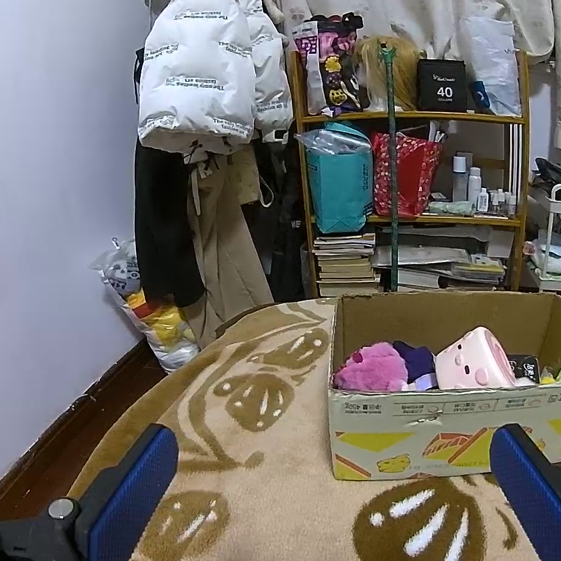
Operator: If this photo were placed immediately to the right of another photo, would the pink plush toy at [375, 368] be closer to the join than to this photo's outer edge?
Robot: No
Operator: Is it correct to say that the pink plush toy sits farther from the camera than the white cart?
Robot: No
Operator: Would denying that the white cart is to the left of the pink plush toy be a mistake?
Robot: No
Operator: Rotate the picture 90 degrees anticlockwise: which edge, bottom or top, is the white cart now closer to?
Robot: Top
